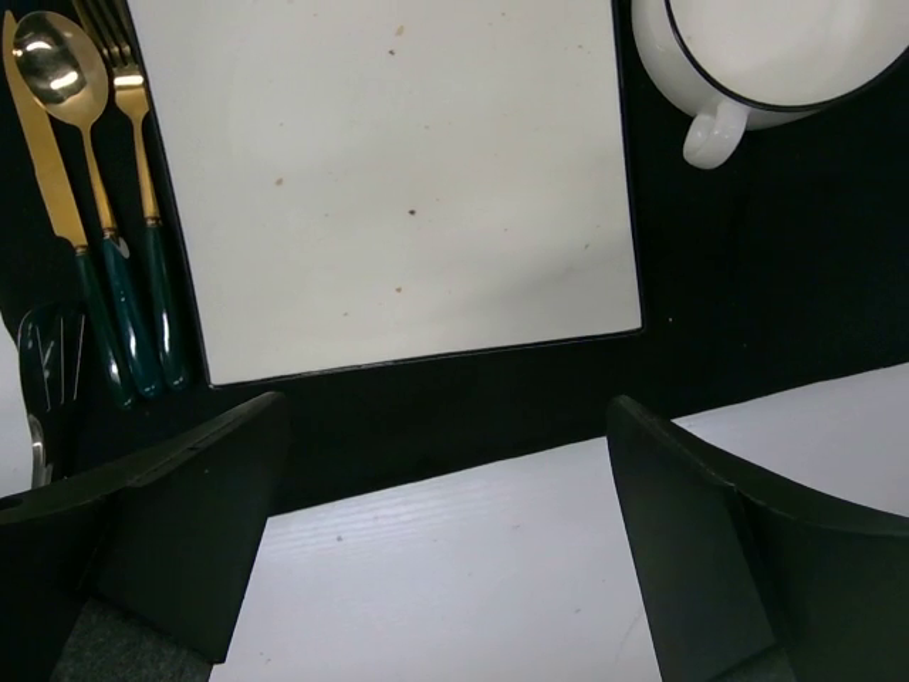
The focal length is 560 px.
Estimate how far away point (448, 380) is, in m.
0.28
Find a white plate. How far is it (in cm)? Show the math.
Position in the image: (399, 169)
Endpoints: (177, 192), (620, 134)
Apparent size = √((620 - 177)² + (192 - 134)²) = 447 px
Actual size ≈ 20.7 cm
Distance = focal length × actual size / apparent size = 560 × 20.7 / 447 = 25.9 cm
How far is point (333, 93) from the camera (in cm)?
25.5
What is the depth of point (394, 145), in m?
0.26
